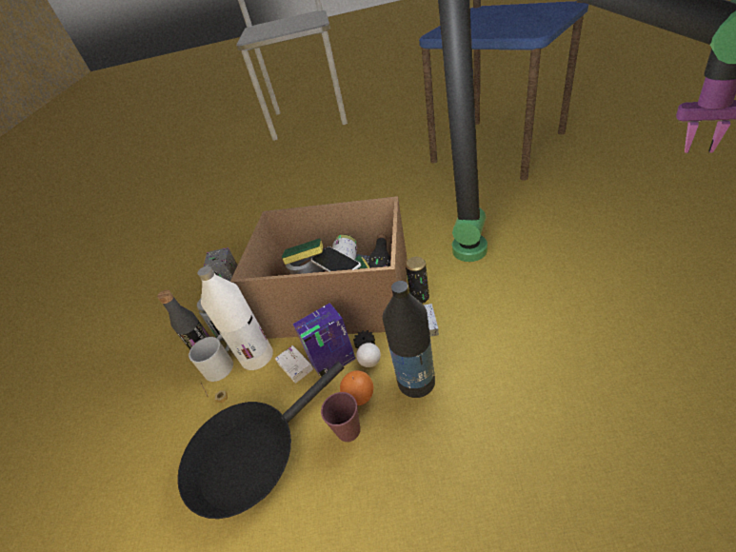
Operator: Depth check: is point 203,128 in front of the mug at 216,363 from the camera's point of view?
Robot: No
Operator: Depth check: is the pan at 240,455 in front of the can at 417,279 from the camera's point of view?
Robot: Yes
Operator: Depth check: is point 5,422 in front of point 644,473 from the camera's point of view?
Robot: No
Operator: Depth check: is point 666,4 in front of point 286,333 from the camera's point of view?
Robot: Yes
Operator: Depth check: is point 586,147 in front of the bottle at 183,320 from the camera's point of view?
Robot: No
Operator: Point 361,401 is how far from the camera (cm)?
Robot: I'd estimate 88.0 centimetres.
